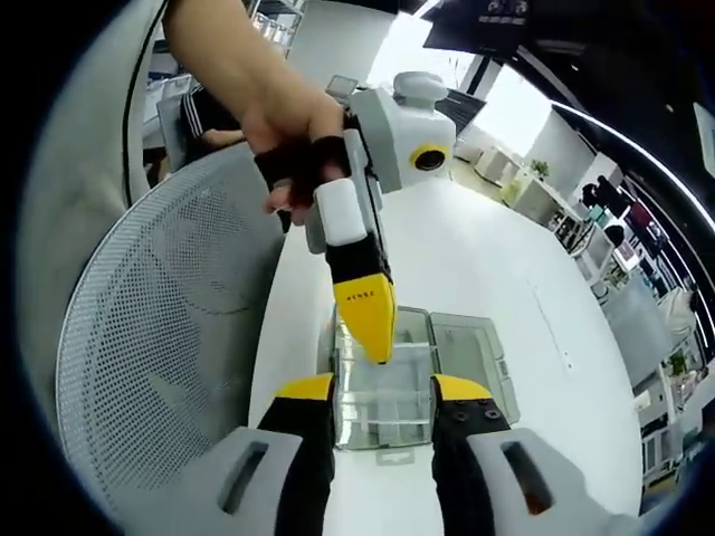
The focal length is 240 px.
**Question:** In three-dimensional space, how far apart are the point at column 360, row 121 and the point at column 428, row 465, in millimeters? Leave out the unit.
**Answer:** 325

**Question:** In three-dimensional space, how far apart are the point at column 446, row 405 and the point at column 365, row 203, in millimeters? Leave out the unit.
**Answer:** 97

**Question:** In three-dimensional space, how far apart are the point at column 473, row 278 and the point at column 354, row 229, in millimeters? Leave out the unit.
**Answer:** 400

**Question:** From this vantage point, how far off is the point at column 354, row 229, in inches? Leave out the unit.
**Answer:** 4.4

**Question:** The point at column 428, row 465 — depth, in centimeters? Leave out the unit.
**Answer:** 19.5

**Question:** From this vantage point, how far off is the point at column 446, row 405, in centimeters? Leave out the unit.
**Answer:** 7.7

